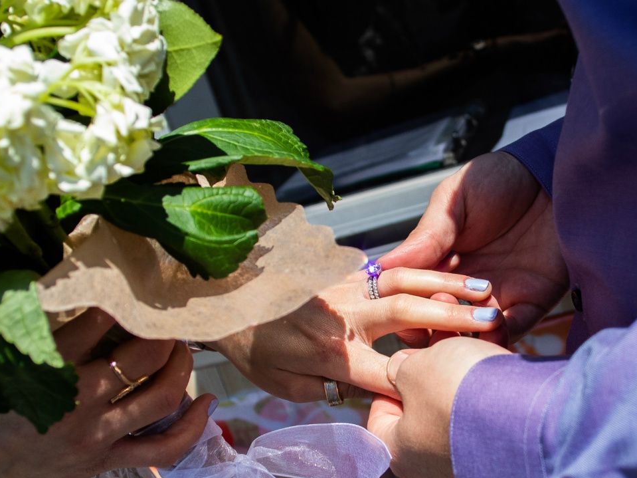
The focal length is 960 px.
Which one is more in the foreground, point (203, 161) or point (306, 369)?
point (203, 161)

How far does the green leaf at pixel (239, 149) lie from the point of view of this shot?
24.3in

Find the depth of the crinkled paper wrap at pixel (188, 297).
23.4in

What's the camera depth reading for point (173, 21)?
24.1in

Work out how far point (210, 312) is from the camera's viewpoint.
22.6in

